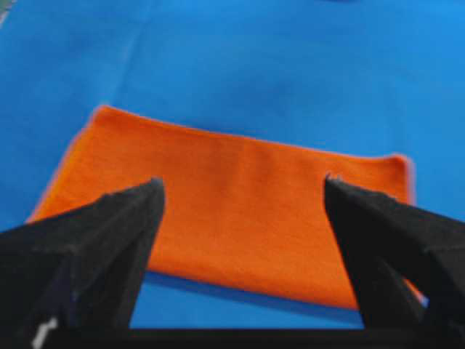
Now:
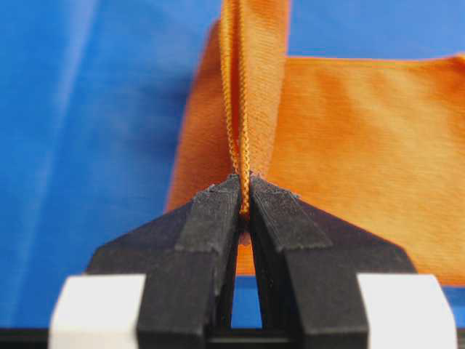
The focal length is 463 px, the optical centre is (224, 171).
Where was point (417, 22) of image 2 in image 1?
[344, 127]
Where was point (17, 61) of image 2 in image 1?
[55, 125]
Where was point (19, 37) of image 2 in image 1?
[58, 109]
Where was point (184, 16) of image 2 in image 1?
[182, 108]
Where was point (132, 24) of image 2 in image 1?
[144, 109]
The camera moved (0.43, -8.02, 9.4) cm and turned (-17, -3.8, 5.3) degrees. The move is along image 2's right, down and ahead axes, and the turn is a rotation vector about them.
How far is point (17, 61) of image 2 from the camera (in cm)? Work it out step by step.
Same point in image 1: (55, 125)
Lens distortion: small
Corrected for the turn = (55, 125) rotated by (17, 3.8, -5.3) degrees = (68, -4)
Parallax in y = -4 - 61 = -65 px
Pixels from centre = -4 - 171 = -175 px
Depth = (focal length * move down - pixels from centre * move ahead) / parallax = (463 * (-8.02) - (-175) * 9.4) / (-65) = (-3713.26 - (-1645)) / (-65) = -2068.26 / (-65) = 31.8 cm
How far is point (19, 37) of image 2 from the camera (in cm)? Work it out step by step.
Same point in image 1: (58, 109)
Lens distortion: small
Corrected for the turn = (58, 109) rotated by (17, 3.8, -5.3) degrees = (68, -22)
Parallax in y = -22 - 37 = -59 px
Pixels from centre = -22 - 171 = -193 px
Depth = (focal length * move down - pixels from centre * move ahead) / parallax = (463 * (-8.02) - (-193) * 9.4) / (-59) = (-3713.26 - (-1814.2)) / (-59) = -1899.06 / (-59) = 32.2 cm
